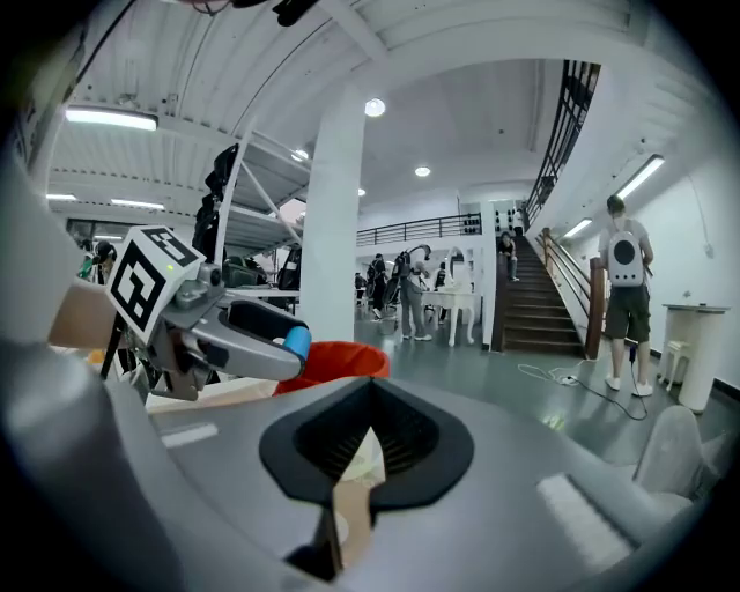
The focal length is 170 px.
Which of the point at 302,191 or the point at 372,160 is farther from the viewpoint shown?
the point at 372,160

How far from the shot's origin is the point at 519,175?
13.510ft

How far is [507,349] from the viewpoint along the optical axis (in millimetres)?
1977

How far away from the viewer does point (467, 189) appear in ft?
17.733

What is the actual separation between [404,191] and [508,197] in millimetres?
3868

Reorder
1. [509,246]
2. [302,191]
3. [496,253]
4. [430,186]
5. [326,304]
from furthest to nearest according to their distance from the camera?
1. [430,186]
2. [509,246]
3. [496,253]
4. [302,191]
5. [326,304]

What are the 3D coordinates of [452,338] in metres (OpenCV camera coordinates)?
(1.110, 0.675, 2.305)

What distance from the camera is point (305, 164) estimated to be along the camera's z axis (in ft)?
3.300

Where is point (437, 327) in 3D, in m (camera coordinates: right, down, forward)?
(1.271, 0.746, 3.346)

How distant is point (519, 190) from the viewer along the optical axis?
14.730 feet

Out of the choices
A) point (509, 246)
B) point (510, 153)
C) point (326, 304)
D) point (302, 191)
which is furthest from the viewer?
point (510, 153)

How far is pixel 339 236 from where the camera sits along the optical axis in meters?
0.954

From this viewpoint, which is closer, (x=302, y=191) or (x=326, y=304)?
(x=326, y=304)

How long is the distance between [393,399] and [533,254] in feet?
17.539

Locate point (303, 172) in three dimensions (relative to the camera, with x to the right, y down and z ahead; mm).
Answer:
(-501, -835, 1045)

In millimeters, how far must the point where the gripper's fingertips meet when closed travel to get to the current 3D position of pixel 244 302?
166

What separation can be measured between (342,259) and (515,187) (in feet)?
23.120

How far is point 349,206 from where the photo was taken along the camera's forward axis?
99.4cm

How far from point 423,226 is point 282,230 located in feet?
19.265

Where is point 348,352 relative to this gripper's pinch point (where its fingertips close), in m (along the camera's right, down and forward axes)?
(-0.046, 0.074, 0.241)

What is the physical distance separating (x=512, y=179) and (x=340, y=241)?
6.983m

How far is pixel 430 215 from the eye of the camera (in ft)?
19.890

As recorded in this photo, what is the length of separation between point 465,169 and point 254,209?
6.294 meters

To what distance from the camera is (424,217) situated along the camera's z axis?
6151 millimetres

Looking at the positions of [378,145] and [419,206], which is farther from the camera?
[419,206]

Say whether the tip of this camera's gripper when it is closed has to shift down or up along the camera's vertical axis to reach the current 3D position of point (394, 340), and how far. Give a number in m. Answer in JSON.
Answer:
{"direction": "down", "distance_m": 0.726}

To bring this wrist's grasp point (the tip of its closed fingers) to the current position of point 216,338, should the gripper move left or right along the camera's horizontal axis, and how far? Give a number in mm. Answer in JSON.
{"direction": "left", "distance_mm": 117}
